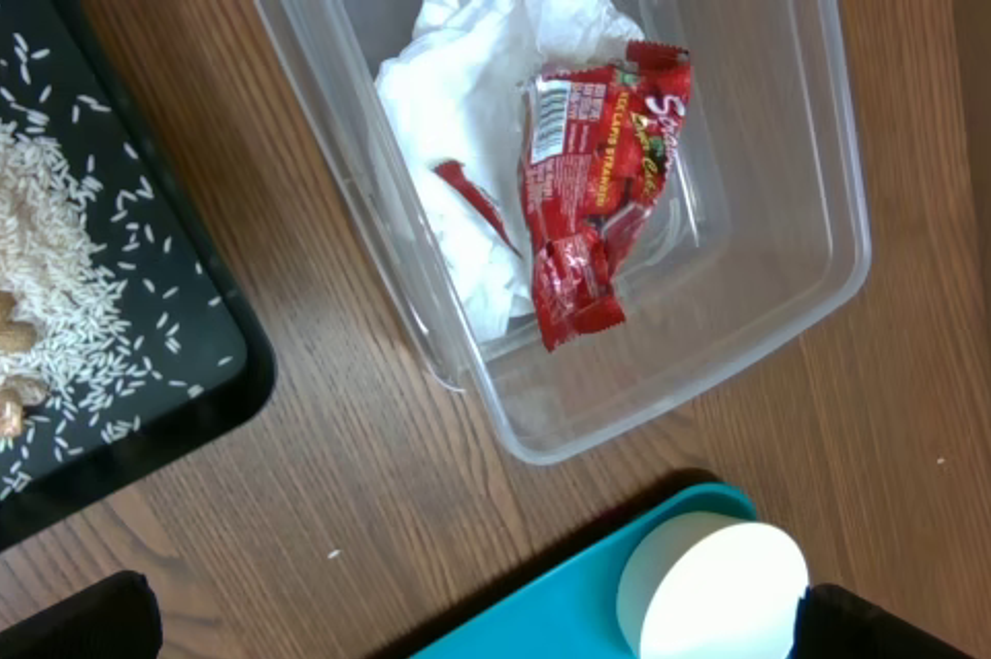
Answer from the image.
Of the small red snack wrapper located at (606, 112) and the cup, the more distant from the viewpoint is the cup.
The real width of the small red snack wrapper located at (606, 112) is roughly 60 mm.
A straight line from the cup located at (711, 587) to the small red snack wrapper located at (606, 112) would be 266 mm long.
